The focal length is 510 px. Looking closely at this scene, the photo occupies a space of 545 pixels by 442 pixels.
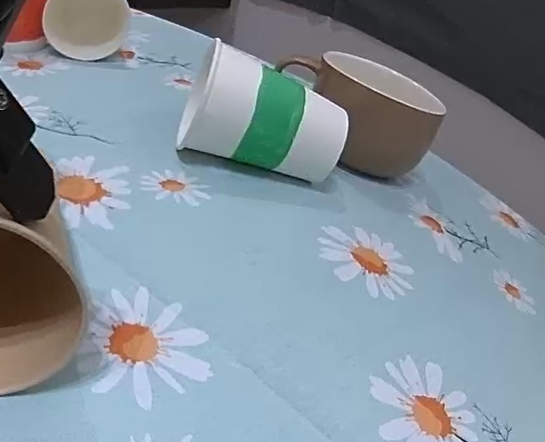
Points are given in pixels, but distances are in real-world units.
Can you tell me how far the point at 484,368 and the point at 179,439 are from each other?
6.83 inches

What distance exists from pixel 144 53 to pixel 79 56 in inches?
2.99

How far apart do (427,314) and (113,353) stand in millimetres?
171

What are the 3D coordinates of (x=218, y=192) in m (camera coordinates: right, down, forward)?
(-0.030, -0.016, 0.289)

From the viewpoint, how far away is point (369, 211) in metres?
0.336

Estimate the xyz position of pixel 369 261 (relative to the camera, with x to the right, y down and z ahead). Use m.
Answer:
(0.055, 0.021, 0.285)

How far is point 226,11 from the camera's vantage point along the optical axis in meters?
1.157

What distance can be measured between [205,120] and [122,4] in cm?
19.5

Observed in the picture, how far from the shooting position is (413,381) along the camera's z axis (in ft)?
0.721

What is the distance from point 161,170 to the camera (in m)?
0.291

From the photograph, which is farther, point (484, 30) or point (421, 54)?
point (421, 54)

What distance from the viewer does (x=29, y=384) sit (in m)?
0.143

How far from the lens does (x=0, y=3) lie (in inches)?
3.09

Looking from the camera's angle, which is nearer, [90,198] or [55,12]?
[90,198]

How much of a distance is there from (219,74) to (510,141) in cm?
79.9

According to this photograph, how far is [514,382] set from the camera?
0.250 metres

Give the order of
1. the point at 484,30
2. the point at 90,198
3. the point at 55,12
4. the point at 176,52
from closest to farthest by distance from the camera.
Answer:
the point at 90,198, the point at 55,12, the point at 176,52, the point at 484,30

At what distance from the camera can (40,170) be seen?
0.127 meters

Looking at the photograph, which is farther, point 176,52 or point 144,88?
point 176,52

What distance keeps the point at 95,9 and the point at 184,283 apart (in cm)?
30.1

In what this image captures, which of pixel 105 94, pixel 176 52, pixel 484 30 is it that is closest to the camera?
pixel 105 94

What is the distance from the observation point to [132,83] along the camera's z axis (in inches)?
15.41

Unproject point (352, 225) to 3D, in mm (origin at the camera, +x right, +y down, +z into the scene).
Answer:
(49, 2, 312)
